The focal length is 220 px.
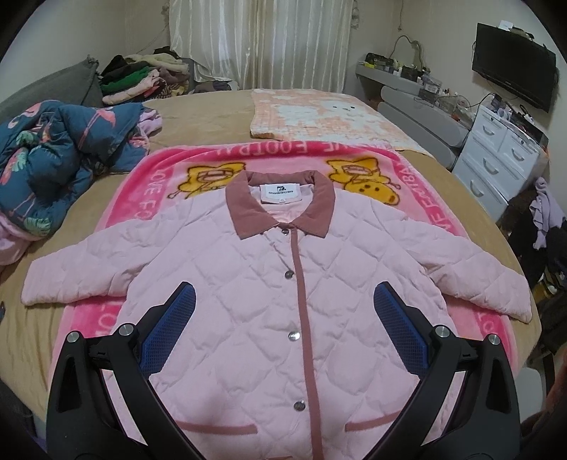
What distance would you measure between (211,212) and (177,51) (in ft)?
8.229

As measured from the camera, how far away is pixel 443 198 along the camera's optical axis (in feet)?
1.809

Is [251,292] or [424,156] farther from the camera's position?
[424,156]

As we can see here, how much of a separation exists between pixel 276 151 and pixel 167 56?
218.8 cm

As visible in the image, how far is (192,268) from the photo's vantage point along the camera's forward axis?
0.334 meters

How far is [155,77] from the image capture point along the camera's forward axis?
135.5cm

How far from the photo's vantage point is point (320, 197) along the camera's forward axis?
45.0 centimetres

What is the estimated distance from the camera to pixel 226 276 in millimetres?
329

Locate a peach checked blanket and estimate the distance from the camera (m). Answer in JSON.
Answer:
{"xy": [319, 117], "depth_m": 0.957}

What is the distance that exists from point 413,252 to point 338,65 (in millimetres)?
2711

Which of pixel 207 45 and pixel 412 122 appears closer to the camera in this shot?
pixel 412 122

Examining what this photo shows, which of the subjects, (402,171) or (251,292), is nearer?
(251,292)

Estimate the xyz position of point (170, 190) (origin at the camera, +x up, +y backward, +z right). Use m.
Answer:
(0.092, -0.518, -0.298)

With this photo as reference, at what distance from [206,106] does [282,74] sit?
5.322 feet

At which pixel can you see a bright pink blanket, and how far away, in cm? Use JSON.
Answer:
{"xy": [149, 198], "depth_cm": 49.3}

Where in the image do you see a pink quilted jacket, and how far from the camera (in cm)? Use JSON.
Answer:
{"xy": [248, 301], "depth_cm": 30.3}

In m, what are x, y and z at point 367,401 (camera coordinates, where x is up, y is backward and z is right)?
(-0.224, -0.192, 0.106)

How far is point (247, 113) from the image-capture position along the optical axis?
0.976m

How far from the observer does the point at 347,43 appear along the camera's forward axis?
187.5cm

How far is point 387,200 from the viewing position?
1.692 ft

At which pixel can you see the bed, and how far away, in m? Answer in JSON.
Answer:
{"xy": [198, 117], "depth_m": 0.946}

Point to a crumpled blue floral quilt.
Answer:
[53, 152]
